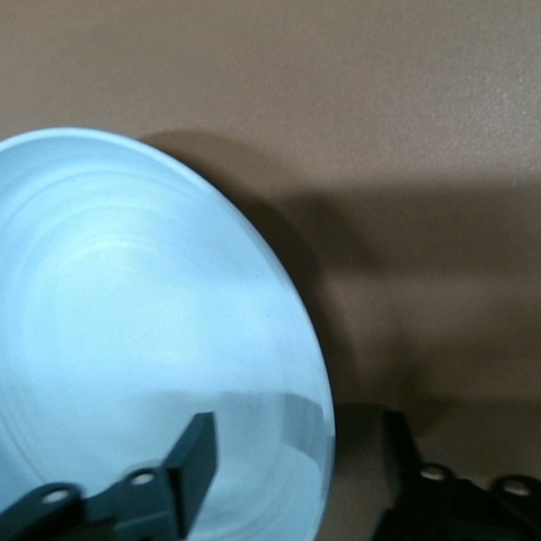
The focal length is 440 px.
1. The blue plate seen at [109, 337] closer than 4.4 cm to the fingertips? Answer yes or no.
No
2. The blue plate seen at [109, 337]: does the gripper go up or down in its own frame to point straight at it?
Up
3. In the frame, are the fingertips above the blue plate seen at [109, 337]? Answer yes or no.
No
